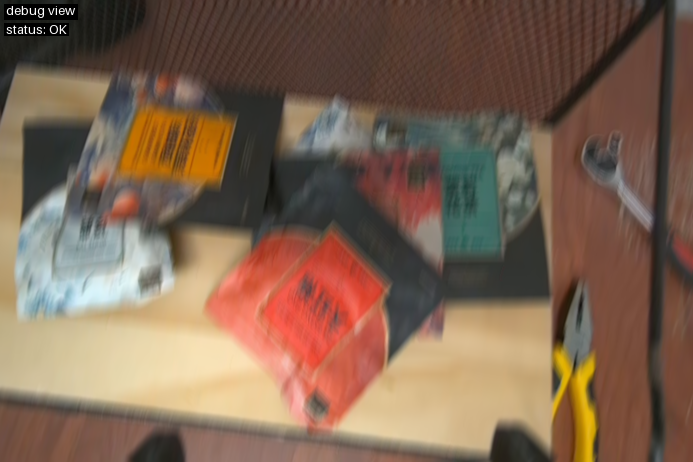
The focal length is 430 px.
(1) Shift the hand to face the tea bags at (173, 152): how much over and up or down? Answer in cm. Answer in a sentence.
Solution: Lining up the fingers on the tea bags at (173, 152) means moving them 8.8cm to the left and 1.6cm up.
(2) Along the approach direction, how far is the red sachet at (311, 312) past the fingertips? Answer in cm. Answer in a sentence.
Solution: The red sachet at (311, 312) lies ahead of the gripper tips, along the gripper axis, by 9.7cm.
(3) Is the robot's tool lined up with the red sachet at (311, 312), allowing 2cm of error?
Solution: No
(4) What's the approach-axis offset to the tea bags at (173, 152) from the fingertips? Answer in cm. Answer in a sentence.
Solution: For the fingertips to be even with the tea bags at (173, 152), the arm must advance 14.4cm.
